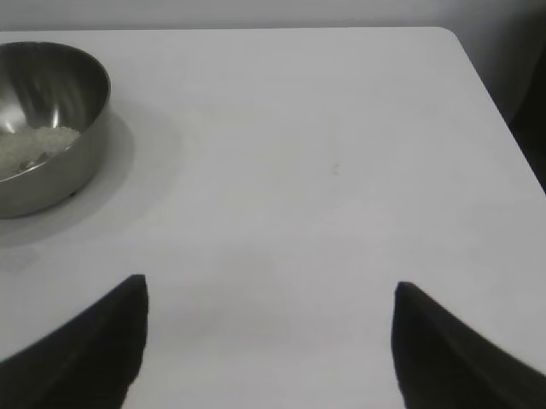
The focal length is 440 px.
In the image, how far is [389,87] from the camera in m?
0.559

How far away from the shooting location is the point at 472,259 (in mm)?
383

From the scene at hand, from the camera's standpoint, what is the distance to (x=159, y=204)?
431 mm

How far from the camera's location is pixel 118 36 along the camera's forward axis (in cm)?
66.5

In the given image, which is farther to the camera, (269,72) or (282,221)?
(269,72)

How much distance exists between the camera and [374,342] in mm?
335

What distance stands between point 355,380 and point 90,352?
26.9cm

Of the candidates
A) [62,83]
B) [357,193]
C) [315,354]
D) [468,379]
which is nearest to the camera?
[468,379]

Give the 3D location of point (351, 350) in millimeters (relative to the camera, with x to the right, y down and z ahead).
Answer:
(57, 117, 331)

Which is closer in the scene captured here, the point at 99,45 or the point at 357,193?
the point at 357,193

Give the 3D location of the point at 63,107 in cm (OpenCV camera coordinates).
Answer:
(-24.0, -9.9, 49.9)

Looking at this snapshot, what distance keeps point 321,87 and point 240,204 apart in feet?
0.722

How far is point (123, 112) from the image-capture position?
0.534m

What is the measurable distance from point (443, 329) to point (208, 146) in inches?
16.52

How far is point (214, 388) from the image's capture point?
1.033ft

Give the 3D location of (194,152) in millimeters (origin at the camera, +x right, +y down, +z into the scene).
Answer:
(-89, -48, 484)

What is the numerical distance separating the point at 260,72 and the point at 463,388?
21.63 inches

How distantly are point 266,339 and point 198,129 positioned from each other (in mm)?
268

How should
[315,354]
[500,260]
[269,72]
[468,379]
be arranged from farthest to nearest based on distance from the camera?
[269,72] → [500,260] → [315,354] → [468,379]

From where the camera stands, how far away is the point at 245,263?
0.384 meters

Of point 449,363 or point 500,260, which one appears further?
point 500,260

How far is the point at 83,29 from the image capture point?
0.707 metres

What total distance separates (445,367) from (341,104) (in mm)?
473
